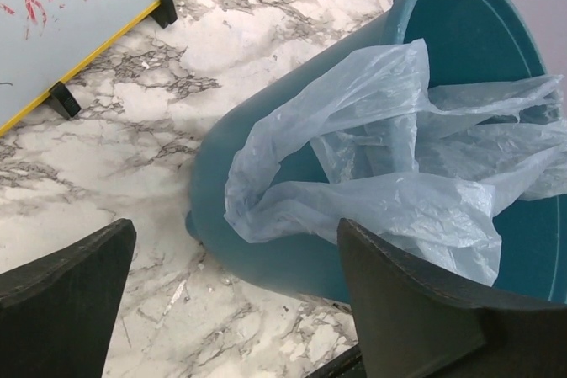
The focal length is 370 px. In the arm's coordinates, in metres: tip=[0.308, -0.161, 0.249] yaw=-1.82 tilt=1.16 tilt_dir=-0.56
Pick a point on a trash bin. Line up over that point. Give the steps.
Trash bin: pixel (453, 11)
Where the gripper would land: (98, 239)
Error right in the image ≈ 0.163 m
Error up in the image ≈ 0.153 m
Image right, in the arm's axes = (cos(yaw), sin(yaw)) = (cos(-1.82), sin(-1.82)) = (-0.247, -0.969)
Image up, in the arm's axes = (-sin(yaw), cos(yaw)) = (0.969, -0.247)
Move = error right × image right + error up × image up = 0.163 × (-0.247, -0.969) + 0.153 × (0.969, -0.247) = (0.108, -0.196) m
Target = tip + move = (0.308, -0.161) + (0.108, -0.196) = (0.416, -0.357) m
Length of the move = √(0.108² + (-0.196)²) = 0.224 m
Lined up before the move (within 0.02 m)? 0.224 ≥ 0.02, so no
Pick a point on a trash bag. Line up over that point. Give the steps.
Trash bag: pixel (497, 138)
Where the gripper would land: (98, 239)
Error right in the image ≈ 0.242 m
Error up in the image ≈ 0.078 m
Image right, in the arm's axes = (cos(yaw), sin(yaw)) = (cos(-1.82), sin(-1.82)) = (-0.247, -0.969)
Image up, in the arm's axes = (-sin(yaw), cos(yaw)) = (0.969, -0.247)
Move = error right × image right + error up × image up = 0.242 × (-0.247, -0.969) + 0.078 × (0.969, -0.247) = (0.016, -0.254) m
Target = tip + move = (0.308, -0.161) + (0.016, -0.254) = (0.324, -0.415) m
Length of the move = √(0.016² + (-0.254)²) = 0.255 m
Lined up before the move (within 0.02 m)? 0.255 ≥ 0.02, so no
